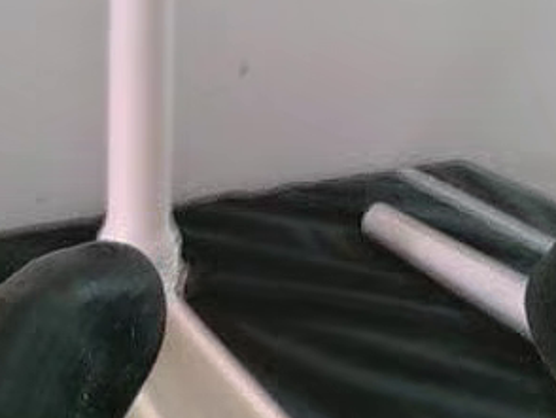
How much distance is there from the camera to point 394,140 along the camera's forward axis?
0.797 metres

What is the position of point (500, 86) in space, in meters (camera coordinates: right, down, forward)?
(0.246, -0.137, 0.845)

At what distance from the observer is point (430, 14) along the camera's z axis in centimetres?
77.0

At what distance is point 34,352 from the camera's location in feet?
0.227

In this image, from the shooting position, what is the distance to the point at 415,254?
2.029ft

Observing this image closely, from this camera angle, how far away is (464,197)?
780mm

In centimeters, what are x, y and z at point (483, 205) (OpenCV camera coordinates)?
(20.8, -0.4, 76.9)

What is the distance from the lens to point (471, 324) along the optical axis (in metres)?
0.557

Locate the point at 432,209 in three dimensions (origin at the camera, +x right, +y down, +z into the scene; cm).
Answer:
(15.3, 0.0, 75.6)

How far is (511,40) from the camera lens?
2.730 ft

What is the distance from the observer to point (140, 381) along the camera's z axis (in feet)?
0.305

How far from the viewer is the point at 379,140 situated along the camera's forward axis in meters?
0.787
